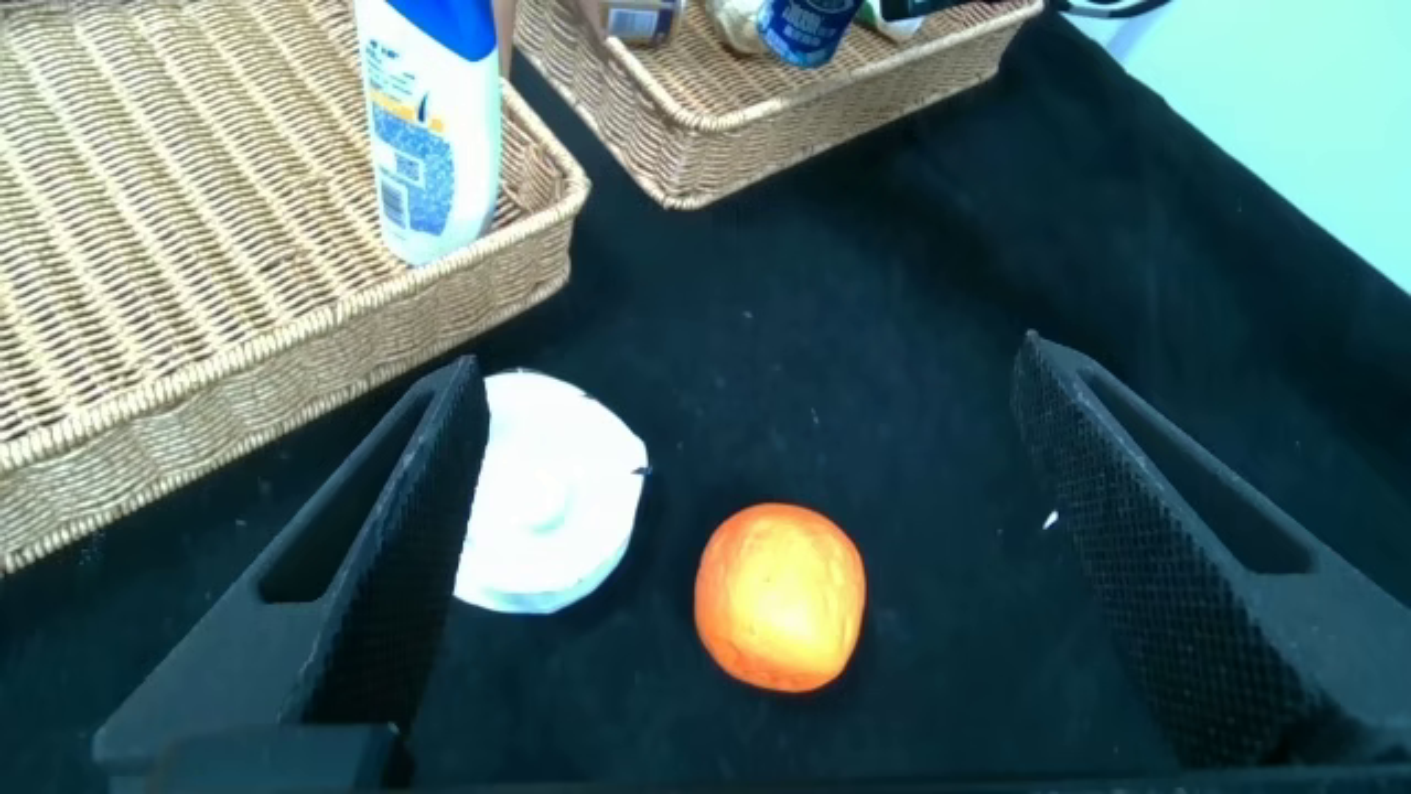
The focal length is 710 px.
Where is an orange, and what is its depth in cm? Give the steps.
Pixel: (781, 583)
Endpoints: (764, 686), (794, 505)
Apparent size = √((794 − 764)² + (686 − 505)²) = 183 px
Real size ≈ 7.2 cm
Distance = focal length × real size / apparent size = 710 × 7.2 / 183 = 27.9 cm
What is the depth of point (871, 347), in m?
0.434
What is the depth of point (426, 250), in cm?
35.2
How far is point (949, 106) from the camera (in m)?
0.585
